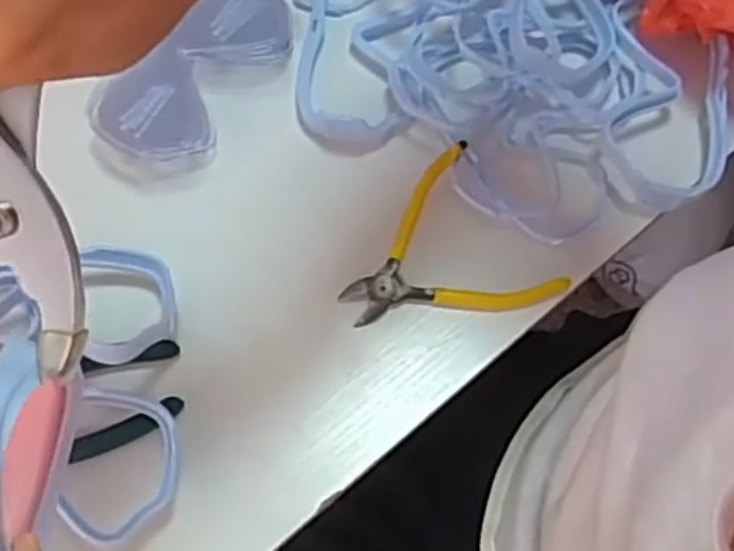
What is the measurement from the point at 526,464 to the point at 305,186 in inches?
8.58

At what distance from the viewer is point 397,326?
49.9 centimetres

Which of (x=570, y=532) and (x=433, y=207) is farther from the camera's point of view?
(x=433, y=207)

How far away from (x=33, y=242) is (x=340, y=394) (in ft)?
0.848

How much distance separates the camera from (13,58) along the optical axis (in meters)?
0.221

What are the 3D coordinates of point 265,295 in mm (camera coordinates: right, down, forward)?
(-59, 12, 502)

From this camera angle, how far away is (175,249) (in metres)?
0.508

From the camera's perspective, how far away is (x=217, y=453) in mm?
468

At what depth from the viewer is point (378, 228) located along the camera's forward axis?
517 millimetres

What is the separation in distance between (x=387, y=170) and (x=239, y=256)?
0.344ft

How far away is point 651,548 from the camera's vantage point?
0.310m

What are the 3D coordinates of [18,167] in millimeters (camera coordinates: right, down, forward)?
(-100, -31, 249)

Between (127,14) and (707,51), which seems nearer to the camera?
(127,14)

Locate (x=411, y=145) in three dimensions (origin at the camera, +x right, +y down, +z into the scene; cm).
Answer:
(2.8, -8.1, 54.3)

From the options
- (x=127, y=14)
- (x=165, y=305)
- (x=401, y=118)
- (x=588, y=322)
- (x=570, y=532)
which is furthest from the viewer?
(x=588, y=322)

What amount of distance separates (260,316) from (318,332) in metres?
0.034

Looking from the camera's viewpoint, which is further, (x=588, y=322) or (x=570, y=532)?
(x=588, y=322)

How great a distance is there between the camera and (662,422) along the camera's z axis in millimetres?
321

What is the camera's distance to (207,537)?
451 millimetres

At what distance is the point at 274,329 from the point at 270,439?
6.3 cm

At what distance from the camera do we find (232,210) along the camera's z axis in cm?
52.5

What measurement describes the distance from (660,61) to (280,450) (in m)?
0.340

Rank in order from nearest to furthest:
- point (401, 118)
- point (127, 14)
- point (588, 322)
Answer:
point (127, 14), point (401, 118), point (588, 322)
